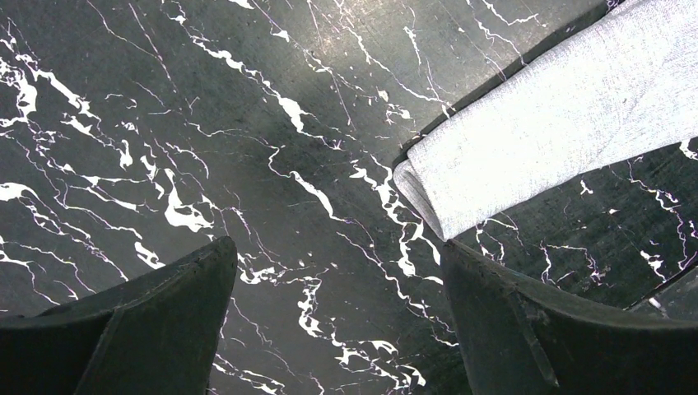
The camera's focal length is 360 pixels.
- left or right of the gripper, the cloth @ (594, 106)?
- The cloth @ (594, 106)? right.
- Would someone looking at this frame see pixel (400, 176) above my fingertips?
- Yes.
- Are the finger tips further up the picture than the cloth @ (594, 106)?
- No.
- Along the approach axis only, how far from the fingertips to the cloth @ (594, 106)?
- 11.3 cm from the fingertips.
